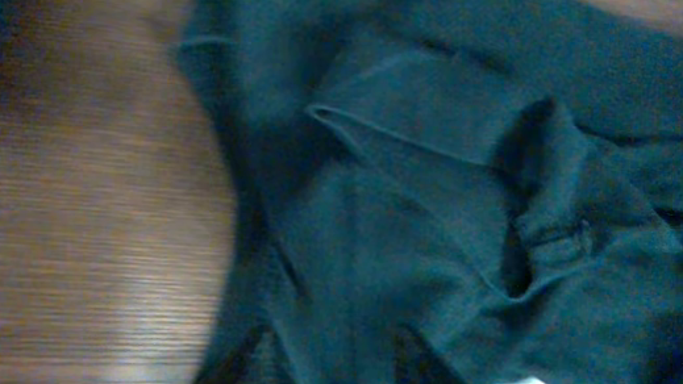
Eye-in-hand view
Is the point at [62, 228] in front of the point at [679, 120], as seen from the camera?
Yes
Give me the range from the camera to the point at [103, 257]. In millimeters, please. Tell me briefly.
160 mm or so.
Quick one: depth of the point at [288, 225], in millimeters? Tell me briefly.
The point at [288, 225] sits about 172 mm away.
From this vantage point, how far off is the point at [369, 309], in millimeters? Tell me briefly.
181 mm, roughly.
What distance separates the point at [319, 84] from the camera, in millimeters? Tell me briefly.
The camera is 168 mm from the point at [319, 84].
